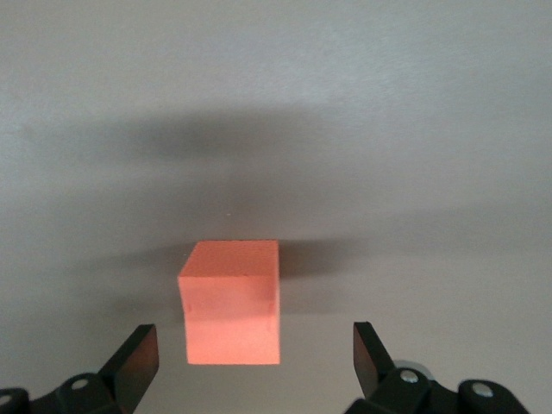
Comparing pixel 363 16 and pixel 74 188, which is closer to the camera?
pixel 363 16

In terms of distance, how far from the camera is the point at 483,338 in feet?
0.903

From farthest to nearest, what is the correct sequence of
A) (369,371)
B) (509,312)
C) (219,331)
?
(509,312), (219,331), (369,371)

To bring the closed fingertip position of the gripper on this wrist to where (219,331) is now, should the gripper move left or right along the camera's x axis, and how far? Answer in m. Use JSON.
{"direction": "left", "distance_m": 0.026}

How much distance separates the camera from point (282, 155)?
23.6 cm

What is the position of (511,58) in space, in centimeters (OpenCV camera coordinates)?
(15.3, -9.8, 21.6)

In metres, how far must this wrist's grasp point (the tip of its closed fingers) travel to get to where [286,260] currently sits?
0.099

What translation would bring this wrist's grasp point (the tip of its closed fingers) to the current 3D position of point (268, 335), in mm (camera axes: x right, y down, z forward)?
(5, 21, 47)

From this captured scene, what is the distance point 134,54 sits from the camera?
21.9 centimetres

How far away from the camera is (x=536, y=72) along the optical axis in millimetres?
218

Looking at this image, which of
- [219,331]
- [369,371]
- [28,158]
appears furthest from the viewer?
[28,158]

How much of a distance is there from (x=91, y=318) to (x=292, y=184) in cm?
20.1

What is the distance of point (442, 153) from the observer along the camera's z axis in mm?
234

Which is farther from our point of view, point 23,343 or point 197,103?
point 23,343

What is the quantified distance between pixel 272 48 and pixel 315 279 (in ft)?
0.556

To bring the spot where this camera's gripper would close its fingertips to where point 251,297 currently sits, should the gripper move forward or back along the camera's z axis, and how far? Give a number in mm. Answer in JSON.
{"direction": "forward", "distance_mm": 40}

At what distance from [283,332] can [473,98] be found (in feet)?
0.738

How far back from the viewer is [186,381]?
291 mm

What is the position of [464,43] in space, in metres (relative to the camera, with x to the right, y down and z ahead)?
(0.121, -0.107, 0.214)

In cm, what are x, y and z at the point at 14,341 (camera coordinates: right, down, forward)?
(-22.5, 11.3, 28.2)

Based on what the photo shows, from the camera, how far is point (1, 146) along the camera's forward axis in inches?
9.32

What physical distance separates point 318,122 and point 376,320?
0.165m

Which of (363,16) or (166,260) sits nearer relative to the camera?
(363,16)

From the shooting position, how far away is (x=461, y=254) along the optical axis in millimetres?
255

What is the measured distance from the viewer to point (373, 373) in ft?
0.383

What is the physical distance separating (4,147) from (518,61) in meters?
0.358

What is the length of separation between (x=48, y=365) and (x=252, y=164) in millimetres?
253
